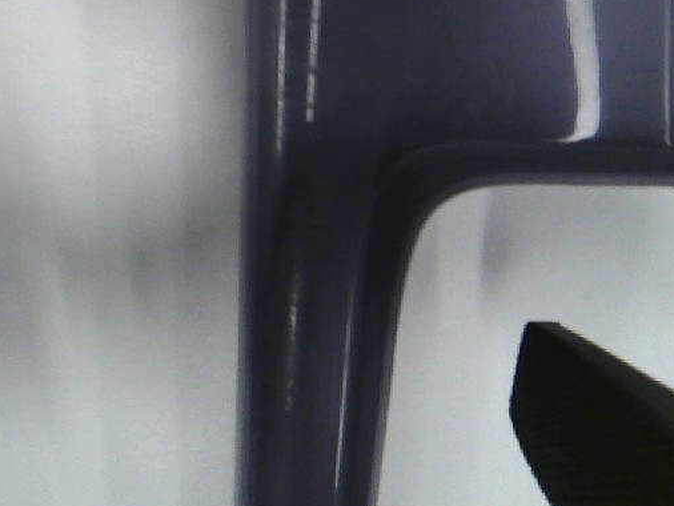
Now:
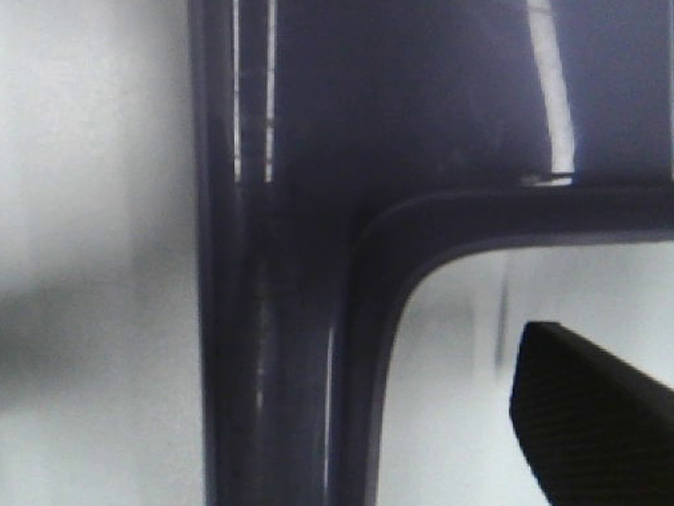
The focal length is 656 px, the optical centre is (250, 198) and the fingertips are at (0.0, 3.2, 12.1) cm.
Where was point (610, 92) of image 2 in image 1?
[615, 56]
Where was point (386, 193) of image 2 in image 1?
[409, 140]
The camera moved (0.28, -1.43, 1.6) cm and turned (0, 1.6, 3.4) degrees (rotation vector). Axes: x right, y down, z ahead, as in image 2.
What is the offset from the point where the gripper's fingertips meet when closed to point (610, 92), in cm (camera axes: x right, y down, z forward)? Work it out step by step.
Match in image 1: (615, 56)
Lens distortion: small
With the camera's turn undone = (615, 56) rotated by (0, -1.6, -3.4) degrees = (583, 38)
Parallax in y = 38 - 92 = -54 px
Pixels from centre = 38 - 198 = -160 px
Depth = (focal length * move down - pixels from centre * move ahead) / parallax = (656 * (-1.43) - (-160) * 1.6) / (-54) = (-938.08 - (-256)) / (-54) = -682.08 / (-54) = 12.6 cm
Right of the camera = (x - centre x) * depth / focal length = (610 - 250) * 12.6 / 656 = 6.9 cm
Down from the camera = (y - centre y) * depth / focal length = (92 - 198) * 12.6 / 656 = -2.0 cm
Offset = (right, down, depth) - fingertips = (6.9, -2.0, 12.6) - (0.0, 3.2, 12.1) = (6.9, -5.2, 0.5) cm
Would the fingertips close on that exact spot? no
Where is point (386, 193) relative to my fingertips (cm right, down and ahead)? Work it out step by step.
Match in image 1: (409, 140)
Lens distortion: small
With the camera's turn undone = (409, 140) rotated by (0, -1.6, -3.4) degrees = (386, 132)
Parallax in y = 132 - 193 = -61 px
Pixels from centre = 132 - 198 = -66 px
Depth = (focal length * move down - pixels from centre * move ahead) / parallax = (656 * (-1.43) - (-66) * 1.6) / (-61) = (-938.08 - (-105.6)) / (-61) = -832.48 / (-61) = 13.6 cm
Right of the camera = (x - centre x) * depth / focal length = (386 - 250) * 13.6 / 656 = 2.8 cm
Down from the camera = (y - centre y) * depth / focal length = (193 - 198) * 13.6 / 656 = -0.1 cm
Offset = (right, down, depth) - fingertips = (2.8, -0.1, 13.6) - (0.0, 3.2, 12.1) = (2.8, -3.3, 1.5) cm
Would the fingertips close on that exact spot? no
